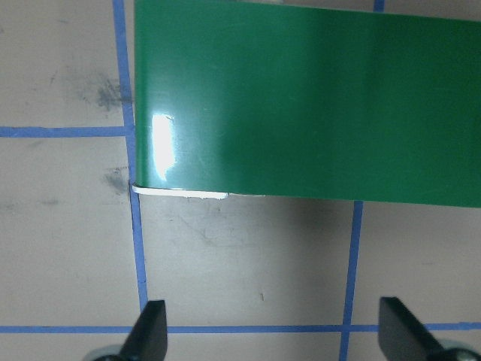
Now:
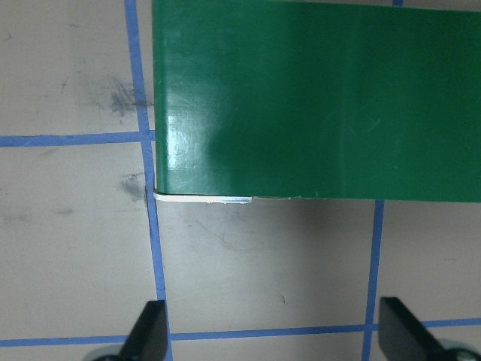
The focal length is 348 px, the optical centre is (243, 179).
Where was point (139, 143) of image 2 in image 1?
[124, 137]
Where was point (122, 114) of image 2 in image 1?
[108, 109]
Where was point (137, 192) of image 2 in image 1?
[121, 186]
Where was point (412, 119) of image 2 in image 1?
[385, 123]
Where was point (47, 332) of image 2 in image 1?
[30, 320]
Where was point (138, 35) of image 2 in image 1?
[125, 33]
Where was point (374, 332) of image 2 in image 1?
[352, 333]
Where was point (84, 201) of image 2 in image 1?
[69, 192]
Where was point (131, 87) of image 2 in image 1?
[118, 83]
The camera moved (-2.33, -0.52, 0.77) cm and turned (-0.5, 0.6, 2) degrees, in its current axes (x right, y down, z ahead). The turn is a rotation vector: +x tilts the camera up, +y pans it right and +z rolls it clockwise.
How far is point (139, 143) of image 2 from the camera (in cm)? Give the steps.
In image 1: (124, 137)
Lens distortion: small
With the camera's turn undone = (124, 137) rotated by (0.5, -0.6, -2) degrees = (118, 138)
Parallax in x = 118 - 139 = -21 px
Pixels from centre = 118 - 243 = -125 px
Depth = (focal length * move right - pixels from centre * move ahead) / parallax = (348 * (-2.33) - (-125) * 0.77) / (-21) = (-810.84 - (-96.25)) / (-21) = -714.59 / (-21) = 34.0 cm
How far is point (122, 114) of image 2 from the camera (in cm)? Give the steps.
In image 1: (108, 109)
Lens distortion: small
With the camera's turn undone = (108, 109) rotated by (0.5, -0.6, -2) degrees = (101, 110)
Parallax in x = 101 - 122 = -21 px
Pixels from centre = 101 - 243 = -142 px
Depth = (focal length * move right - pixels from centre * move ahead) / parallax = (348 * (-2.33) - (-142) * 0.77) / (-21) = (-810.84 - (-109.34)) / (-21) = -701.5 / (-21) = 33.4 cm
